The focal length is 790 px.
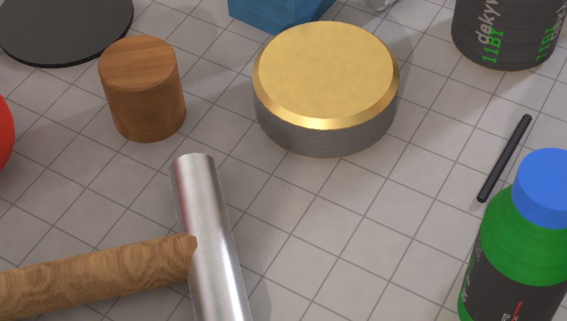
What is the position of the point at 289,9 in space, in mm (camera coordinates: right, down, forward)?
(4, -93, 490)

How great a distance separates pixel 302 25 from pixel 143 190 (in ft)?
0.45

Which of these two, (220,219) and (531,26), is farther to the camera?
(531,26)

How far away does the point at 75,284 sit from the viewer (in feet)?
1.27

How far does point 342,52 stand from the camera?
0.46 m

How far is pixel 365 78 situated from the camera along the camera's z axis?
0.45 m

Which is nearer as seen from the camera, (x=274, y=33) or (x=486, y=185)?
(x=486, y=185)

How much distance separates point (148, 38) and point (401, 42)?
0.16 meters

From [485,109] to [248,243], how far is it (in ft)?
0.55

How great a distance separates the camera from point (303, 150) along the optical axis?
44.9 cm

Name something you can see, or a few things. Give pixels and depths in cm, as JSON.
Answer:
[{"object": "can", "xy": [325, 89], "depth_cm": 44.2}, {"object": "cylinder", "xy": [143, 88], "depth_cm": 43.1}]

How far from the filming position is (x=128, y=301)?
40.6 cm

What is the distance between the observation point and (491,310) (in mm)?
358

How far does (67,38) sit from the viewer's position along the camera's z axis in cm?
51.8

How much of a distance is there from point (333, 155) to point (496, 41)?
0.12m

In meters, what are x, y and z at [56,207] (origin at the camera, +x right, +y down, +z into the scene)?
(-0.127, 0.026, 0.442)

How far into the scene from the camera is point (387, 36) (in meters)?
0.52

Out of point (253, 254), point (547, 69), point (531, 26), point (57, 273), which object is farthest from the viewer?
point (547, 69)
